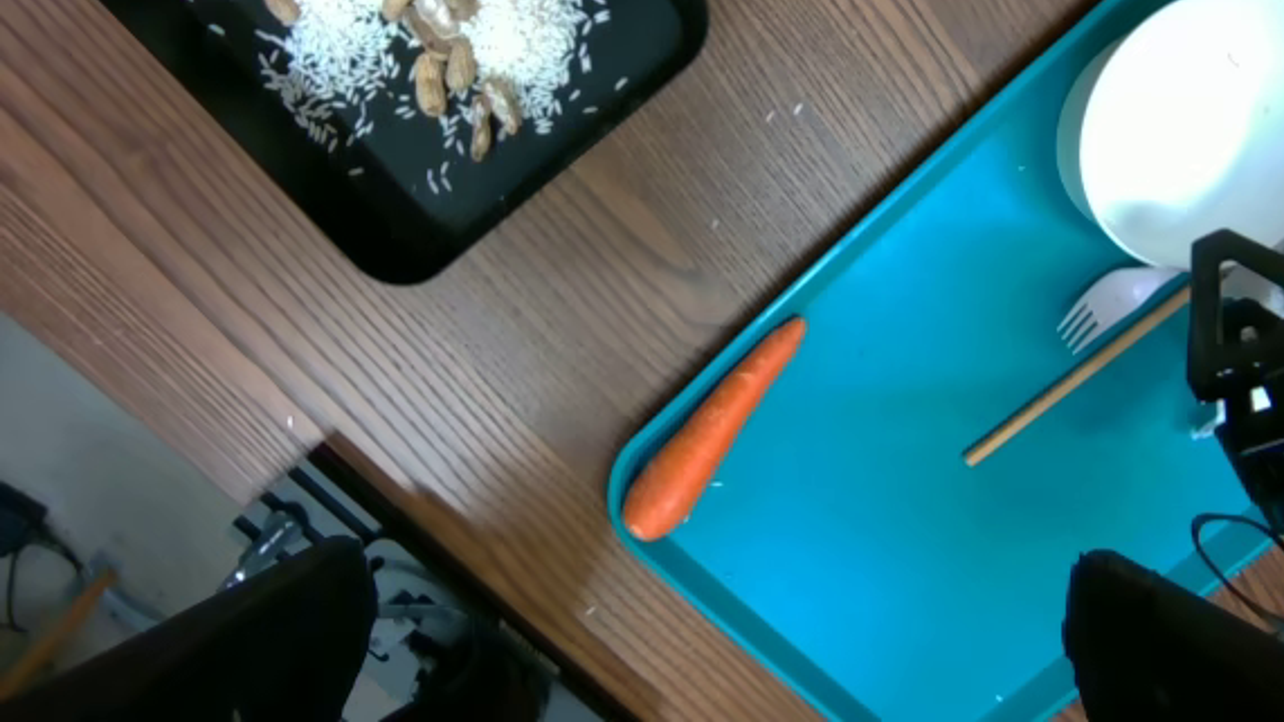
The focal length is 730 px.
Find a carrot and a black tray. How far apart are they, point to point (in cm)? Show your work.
Carrot: pixel (666, 489), depth ≈ 36.0 cm
Black tray: pixel (396, 226), depth ≈ 34.2 cm
Gap across the image ≈ 17.9 cm
Depth gap = 36.0 − 34.2 = 1.8 cm
Total distance = √(gap across the image² + depth gap²) = √(17.9² + 1.8²) = 18.0 cm
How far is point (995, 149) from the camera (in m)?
0.352
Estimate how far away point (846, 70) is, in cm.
33.9
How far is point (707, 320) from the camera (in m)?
0.366
